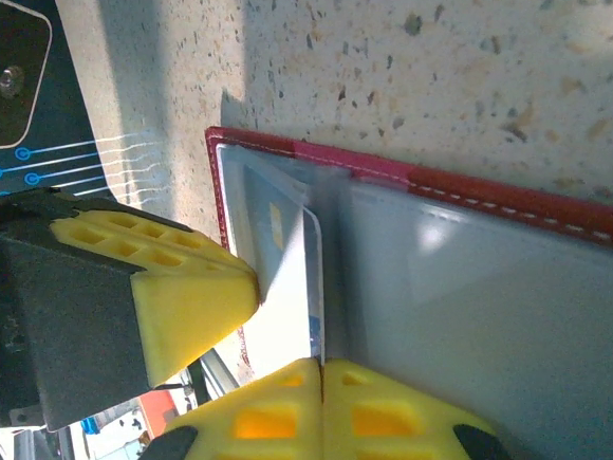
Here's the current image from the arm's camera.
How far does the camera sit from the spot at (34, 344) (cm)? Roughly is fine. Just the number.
11
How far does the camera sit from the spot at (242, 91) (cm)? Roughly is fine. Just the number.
13
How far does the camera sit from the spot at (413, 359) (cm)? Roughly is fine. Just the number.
8
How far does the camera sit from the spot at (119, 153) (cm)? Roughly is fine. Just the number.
39
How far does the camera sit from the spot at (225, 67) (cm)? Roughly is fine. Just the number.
13
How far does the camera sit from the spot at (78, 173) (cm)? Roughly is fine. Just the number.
63
